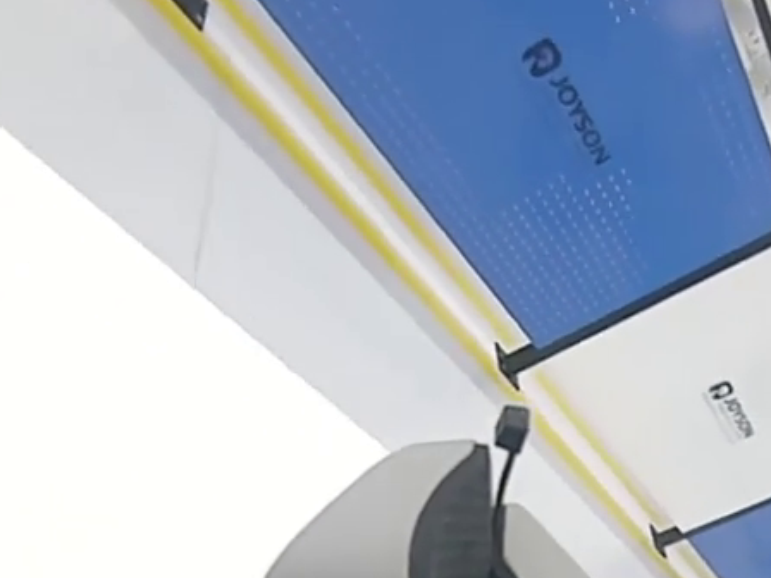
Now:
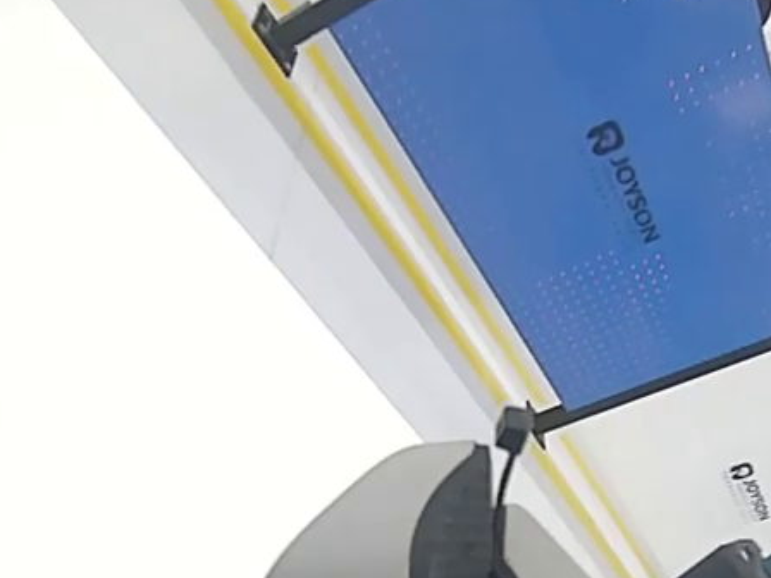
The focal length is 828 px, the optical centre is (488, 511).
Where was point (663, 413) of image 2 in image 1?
[635, 339]
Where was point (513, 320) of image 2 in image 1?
[472, 261]
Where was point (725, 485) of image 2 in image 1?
[706, 406]
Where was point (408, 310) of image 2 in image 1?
[361, 263]
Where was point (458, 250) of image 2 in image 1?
[406, 194]
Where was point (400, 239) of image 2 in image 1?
[343, 190]
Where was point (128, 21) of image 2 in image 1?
out of view
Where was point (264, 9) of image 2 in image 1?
out of view
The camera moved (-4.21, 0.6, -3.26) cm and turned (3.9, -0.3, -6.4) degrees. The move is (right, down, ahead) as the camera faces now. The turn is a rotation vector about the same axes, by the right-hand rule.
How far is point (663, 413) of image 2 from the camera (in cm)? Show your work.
In image 1: (635, 339)
Lens distortion: small
With the camera's turn undone = (635, 339) rotated by (-3.9, 0.3, 6.4) degrees = (653, 414)
Shift in x = 653 - 663 = -10 px
Pixels from centre = 653 - 488 = 165 px
Depth = (focal length * move right - pixels from centre * move ahead) / shift = (828 * (-4.21) - 165 * (-3.26)) / (-10) = (-3485.88 - (-537.9)) / (-10) = -2947.98 / (-10) = 294.8 cm
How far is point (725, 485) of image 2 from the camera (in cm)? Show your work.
In image 1: (706, 406)
Lens distortion: small
With the camera's turn undone = (706, 406) rotated by (-3.9, 0.3, 6.4) degrees = (717, 488)
Shift in x = 717 - 725 = -8 px, too small to triangulate
Depth by eye ~ 319.8 cm
